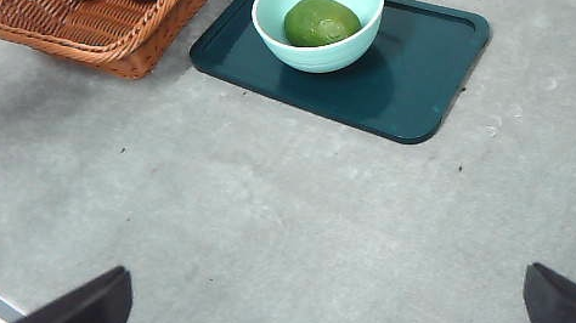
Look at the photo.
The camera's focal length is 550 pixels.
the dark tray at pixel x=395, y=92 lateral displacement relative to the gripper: Right: 2.4 inches.
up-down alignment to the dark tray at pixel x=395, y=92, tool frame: Down: 2.2 inches.
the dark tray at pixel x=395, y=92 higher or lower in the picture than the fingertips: Higher.
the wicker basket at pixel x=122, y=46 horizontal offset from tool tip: Left: 7.2 inches.
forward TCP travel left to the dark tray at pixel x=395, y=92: 14.6 inches.
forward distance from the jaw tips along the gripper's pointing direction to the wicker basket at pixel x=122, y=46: 15.2 inches.
